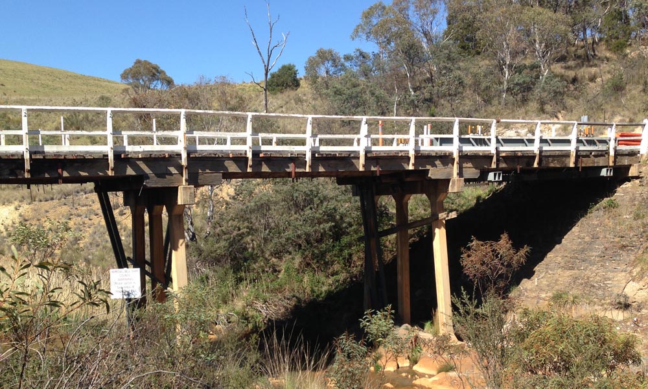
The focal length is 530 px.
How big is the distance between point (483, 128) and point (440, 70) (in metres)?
11.1

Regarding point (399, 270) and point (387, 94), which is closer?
point (399, 270)

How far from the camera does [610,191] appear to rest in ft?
59.6

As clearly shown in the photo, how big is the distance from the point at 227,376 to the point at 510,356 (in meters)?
4.45

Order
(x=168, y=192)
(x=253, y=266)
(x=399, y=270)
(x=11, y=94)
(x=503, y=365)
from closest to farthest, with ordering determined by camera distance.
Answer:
(x=503, y=365)
(x=168, y=192)
(x=399, y=270)
(x=253, y=266)
(x=11, y=94)

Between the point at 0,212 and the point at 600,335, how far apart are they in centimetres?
3544

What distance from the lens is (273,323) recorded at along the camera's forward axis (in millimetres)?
19719

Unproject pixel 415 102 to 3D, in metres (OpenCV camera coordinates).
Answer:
(6.72, -6.77, 39.44)

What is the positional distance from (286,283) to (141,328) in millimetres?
14866

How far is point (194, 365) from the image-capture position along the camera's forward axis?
23.4ft

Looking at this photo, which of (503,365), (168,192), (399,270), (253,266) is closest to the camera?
(503,365)

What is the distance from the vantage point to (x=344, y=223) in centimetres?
2333

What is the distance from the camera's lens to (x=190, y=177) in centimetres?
1090

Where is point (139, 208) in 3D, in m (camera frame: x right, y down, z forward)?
(-4.22, 0.32, 12.23)

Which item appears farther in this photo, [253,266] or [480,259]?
[253,266]

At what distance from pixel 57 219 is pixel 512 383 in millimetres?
29673

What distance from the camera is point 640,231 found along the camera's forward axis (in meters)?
16.1

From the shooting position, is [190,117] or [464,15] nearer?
[190,117]

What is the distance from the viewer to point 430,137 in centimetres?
1389

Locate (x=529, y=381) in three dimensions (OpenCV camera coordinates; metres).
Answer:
(2.94, 2.67, 7.63)

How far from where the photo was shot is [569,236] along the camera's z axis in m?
17.3

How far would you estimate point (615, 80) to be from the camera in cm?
3291

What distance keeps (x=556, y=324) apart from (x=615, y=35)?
140ft
